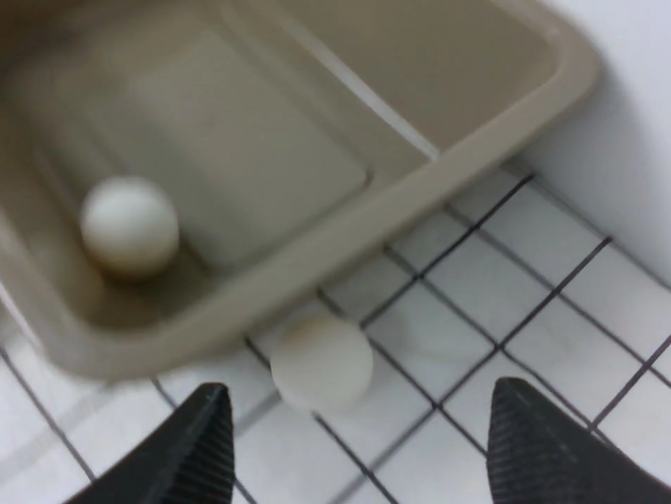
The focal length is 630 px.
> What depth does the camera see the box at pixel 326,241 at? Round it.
Maybe 20 cm.
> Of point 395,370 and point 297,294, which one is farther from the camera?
I'd go with point 395,370.
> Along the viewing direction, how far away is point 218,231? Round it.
Roughly 31 cm.
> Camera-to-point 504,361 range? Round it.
The depth is 28 cm.
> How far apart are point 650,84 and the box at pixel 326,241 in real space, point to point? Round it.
Just about 15 cm.
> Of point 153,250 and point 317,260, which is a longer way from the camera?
Probably point 153,250.
